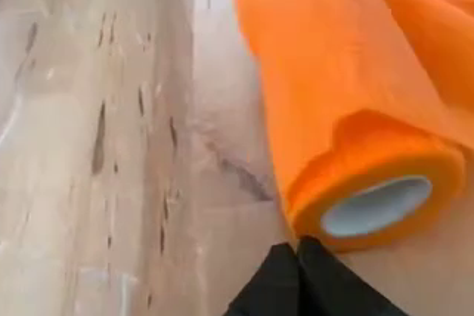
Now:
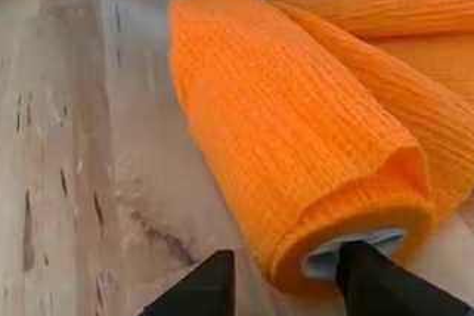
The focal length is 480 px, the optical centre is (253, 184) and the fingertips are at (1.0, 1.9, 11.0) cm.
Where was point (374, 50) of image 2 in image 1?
[465, 20]
